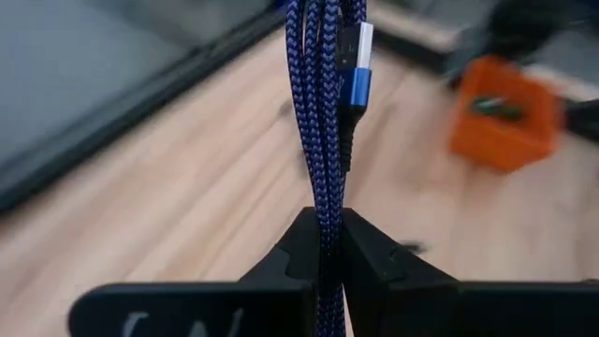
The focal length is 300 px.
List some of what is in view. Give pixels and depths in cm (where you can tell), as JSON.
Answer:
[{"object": "folded blue braided USB cable", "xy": [322, 122]}, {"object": "silver-tipped USB-A plug", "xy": [357, 69], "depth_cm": 8.6}]

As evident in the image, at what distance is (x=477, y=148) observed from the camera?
0.39 meters

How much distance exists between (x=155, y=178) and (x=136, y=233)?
0.07m

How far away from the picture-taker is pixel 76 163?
1.080 ft

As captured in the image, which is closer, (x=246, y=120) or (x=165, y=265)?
(x=165, y=265)

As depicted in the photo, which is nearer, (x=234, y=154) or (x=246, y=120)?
(x=234, y=154)

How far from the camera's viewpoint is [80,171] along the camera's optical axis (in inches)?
13.01

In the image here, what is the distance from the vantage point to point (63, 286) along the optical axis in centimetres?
25.9

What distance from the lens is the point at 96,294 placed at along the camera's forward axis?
0.04 metres

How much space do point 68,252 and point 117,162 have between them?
0.11 meters

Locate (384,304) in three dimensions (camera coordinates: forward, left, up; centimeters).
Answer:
(6.1, -1.7, -2.7)

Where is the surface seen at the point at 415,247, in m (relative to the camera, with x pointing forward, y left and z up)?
(0.323, -0.121, -0.082)

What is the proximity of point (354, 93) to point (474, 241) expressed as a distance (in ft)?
1.07

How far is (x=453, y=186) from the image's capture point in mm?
384

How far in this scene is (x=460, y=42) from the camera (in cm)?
51.7

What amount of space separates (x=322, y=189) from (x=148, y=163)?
0.32 meters

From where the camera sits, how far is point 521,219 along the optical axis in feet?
1.20
